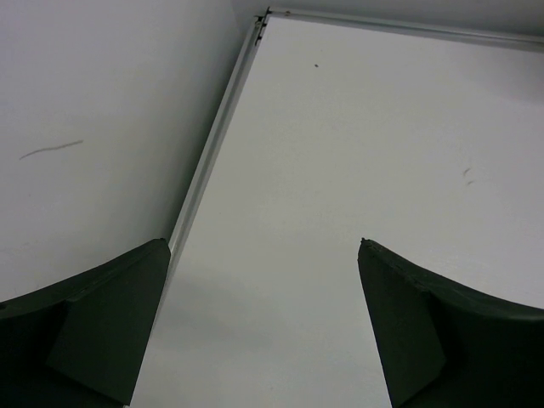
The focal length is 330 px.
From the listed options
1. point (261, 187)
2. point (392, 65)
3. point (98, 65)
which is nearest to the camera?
point (98, 65)

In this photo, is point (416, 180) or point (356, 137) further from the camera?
point (356, 137)

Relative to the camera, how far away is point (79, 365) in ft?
0.273

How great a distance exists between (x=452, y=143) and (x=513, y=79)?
142mm

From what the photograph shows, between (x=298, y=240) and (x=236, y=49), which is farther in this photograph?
(x=236, y=49)

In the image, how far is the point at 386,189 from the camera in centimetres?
45.7

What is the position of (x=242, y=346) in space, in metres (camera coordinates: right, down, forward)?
(-0.041, 0.179, 0.419)

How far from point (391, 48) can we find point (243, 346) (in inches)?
19.66

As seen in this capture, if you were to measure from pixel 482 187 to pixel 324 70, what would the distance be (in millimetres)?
292

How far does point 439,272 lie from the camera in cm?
41.6

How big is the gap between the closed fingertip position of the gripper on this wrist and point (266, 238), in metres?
0.310

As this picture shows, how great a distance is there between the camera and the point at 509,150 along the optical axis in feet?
1.486

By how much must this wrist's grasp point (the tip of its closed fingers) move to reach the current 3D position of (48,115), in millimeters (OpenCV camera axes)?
(-219, -108, 180)

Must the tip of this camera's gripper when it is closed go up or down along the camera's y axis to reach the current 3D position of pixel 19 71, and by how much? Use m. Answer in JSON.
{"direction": "up", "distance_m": 0.136}

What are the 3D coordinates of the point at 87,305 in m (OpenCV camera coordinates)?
(-0.049, 0.027, 0.087)

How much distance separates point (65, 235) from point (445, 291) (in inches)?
16.37

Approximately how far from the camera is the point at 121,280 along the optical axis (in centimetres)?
10.6

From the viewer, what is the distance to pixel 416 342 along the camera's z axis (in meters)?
0.088

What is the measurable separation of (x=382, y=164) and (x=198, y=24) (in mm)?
373

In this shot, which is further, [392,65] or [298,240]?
[392,65]

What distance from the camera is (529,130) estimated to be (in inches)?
18.04

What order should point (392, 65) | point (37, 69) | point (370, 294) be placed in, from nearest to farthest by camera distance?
point (370, 294) → point (37, 69) → point (392, 65)

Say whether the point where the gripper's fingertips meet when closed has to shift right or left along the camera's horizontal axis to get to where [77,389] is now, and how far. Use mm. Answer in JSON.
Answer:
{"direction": "left", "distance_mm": 43}

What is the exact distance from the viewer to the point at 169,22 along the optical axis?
0.471 metres

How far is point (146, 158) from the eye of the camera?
494mm

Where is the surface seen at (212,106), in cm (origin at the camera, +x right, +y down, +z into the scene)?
(-12.3, -19.3, 65.5)

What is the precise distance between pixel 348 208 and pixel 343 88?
0.643 feet
